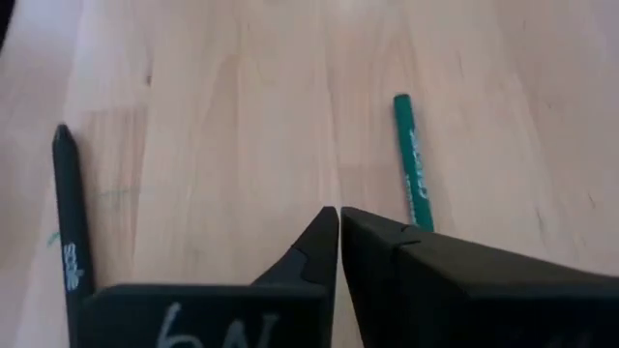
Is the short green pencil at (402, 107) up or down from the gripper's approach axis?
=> up
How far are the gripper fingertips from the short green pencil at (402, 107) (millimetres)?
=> 77 millimetres
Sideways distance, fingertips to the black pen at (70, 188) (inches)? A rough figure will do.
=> left by 5 inches
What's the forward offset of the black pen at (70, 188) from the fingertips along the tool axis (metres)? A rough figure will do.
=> 0.04 metres
